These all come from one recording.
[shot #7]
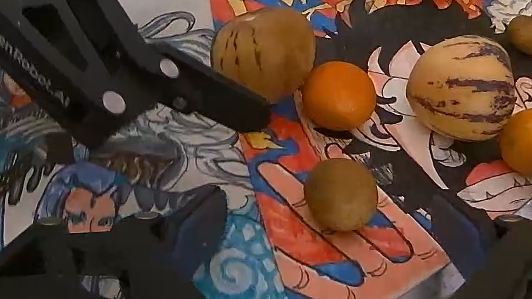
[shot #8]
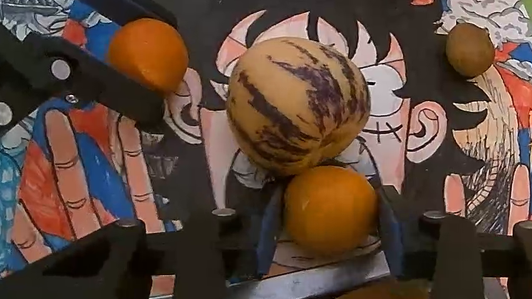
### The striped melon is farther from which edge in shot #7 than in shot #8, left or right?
left

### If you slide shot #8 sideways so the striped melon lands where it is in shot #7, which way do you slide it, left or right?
right

